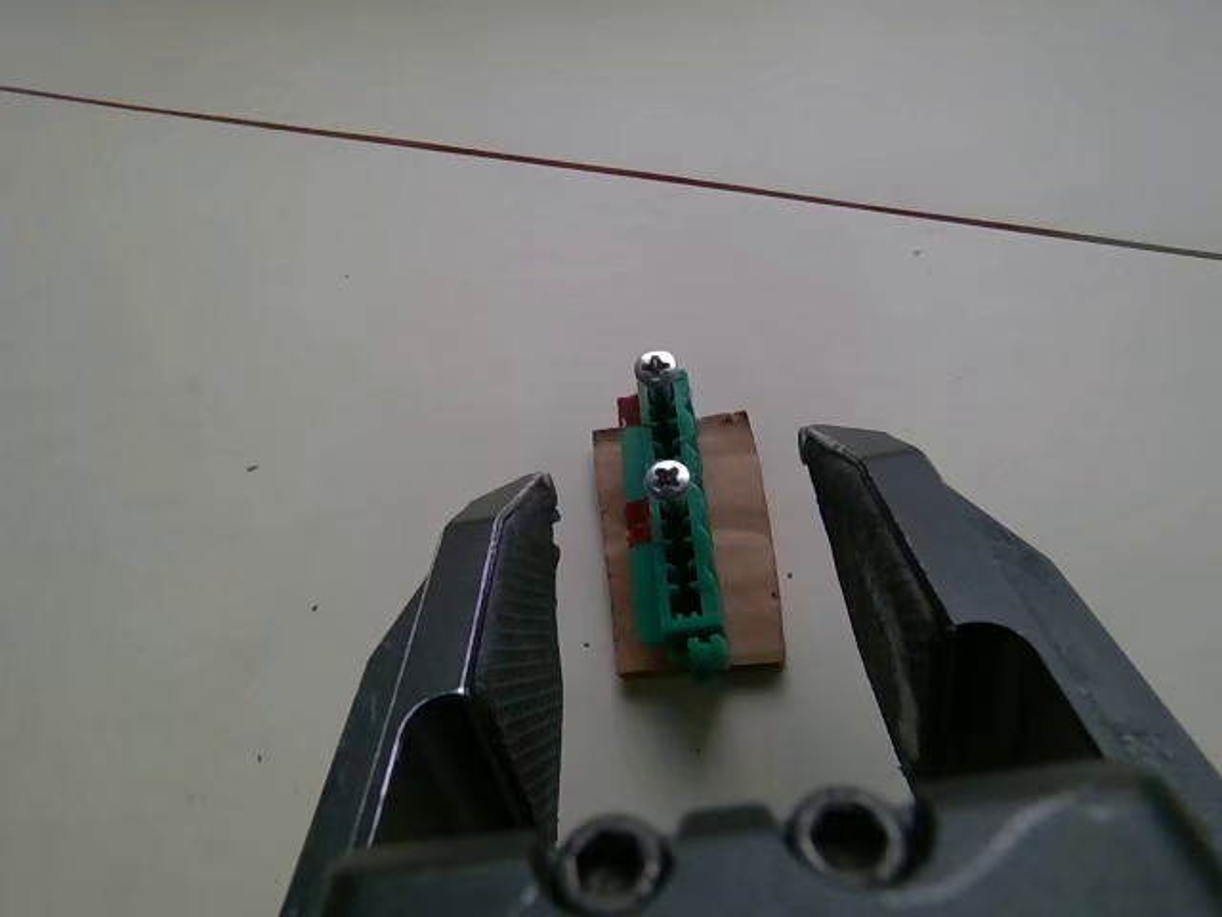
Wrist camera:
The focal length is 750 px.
[request] Give me the range from the camera to the green terminal block seen at (676, 593). Measure in meters.
[reply] about 0.112 m
[request] How long do you think the green terminal block seen at (676, 593) is in meters?
[reply] about 0.049 m
[request] How far is the green terminal block seen at (676, 593) located from the small screw seen at (669, 478) in meters?
[reply] about 0.017 m
